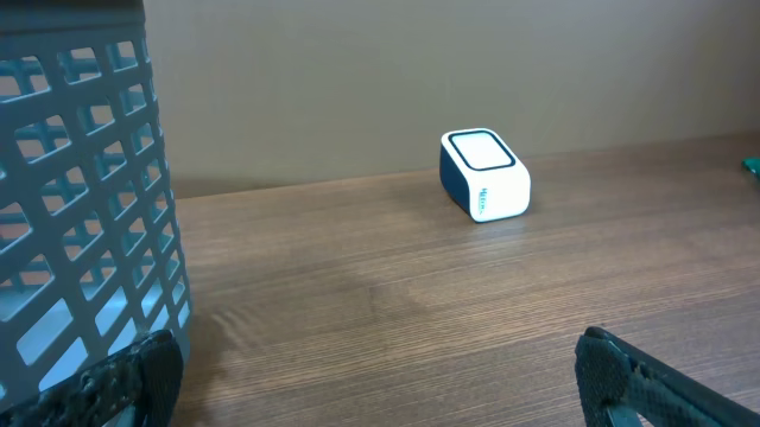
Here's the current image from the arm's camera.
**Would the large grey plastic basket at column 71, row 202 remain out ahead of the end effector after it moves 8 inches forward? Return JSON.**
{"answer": false}

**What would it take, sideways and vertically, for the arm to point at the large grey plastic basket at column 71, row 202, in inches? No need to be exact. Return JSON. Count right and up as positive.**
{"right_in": -5, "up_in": 0}

